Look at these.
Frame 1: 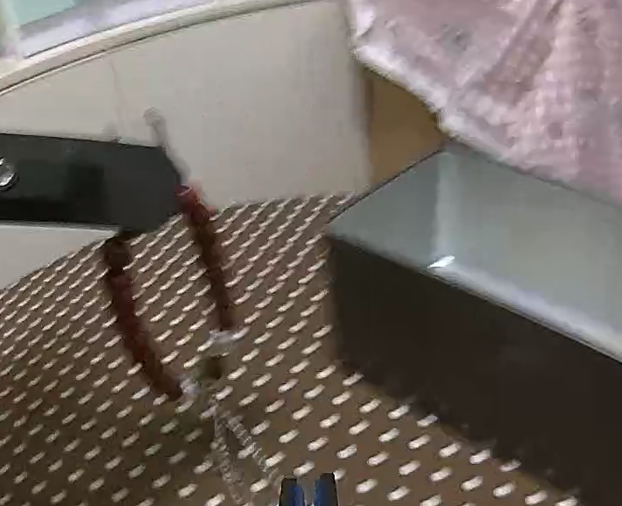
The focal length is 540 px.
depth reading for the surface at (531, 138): 725 millimetres
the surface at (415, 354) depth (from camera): 190 millimetres
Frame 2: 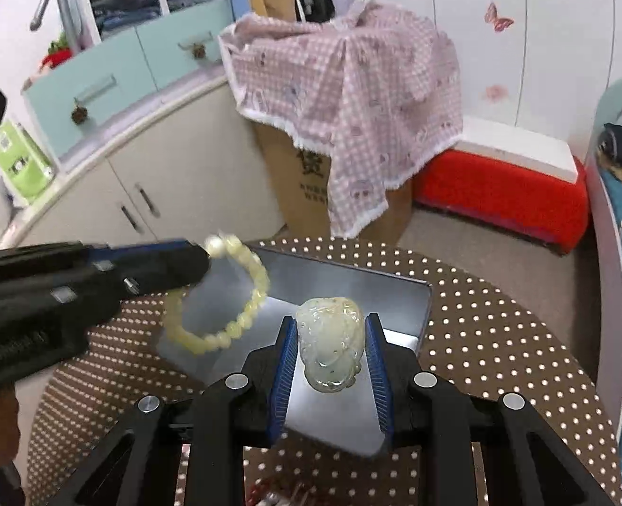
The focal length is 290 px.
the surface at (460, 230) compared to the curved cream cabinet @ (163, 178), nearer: The curved cream cabinet @ (163, 178)
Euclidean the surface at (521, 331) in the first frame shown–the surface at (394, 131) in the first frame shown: 986 millimetres
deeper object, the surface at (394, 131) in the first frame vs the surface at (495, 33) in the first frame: The surface at (394, 131) in the first frame
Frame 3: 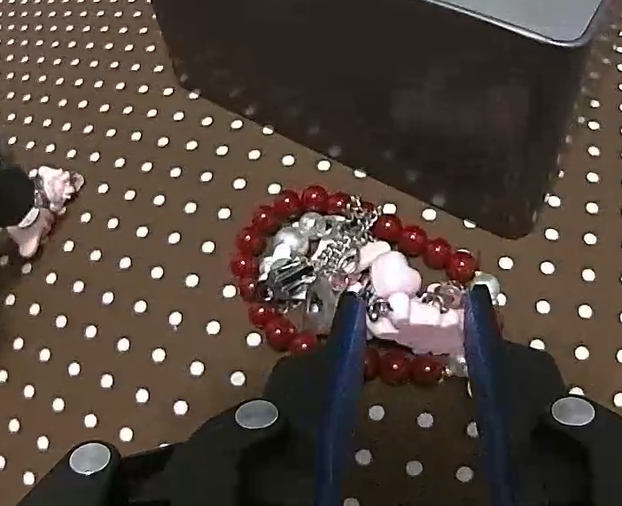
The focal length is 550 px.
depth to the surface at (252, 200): 170 millimetres
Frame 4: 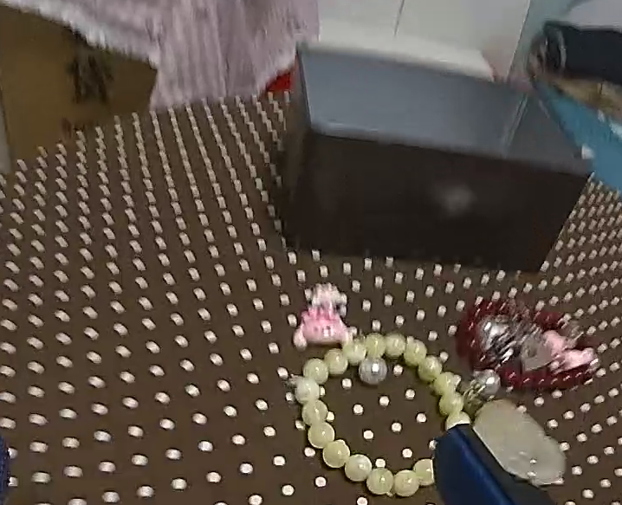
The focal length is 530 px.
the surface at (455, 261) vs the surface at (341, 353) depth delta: 61 millimetres
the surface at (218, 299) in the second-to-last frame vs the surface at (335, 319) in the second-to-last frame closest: The surface at (335, 319) in the second-to-last frame
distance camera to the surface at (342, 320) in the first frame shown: 211 millimetres
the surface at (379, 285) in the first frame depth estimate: 186 millimetres
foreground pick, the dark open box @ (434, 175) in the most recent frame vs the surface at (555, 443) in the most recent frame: The surface at (555, 443) in the most recent frame
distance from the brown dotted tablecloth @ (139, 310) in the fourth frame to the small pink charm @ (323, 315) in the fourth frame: 78 millimetres
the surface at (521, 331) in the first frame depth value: 152 millimetres
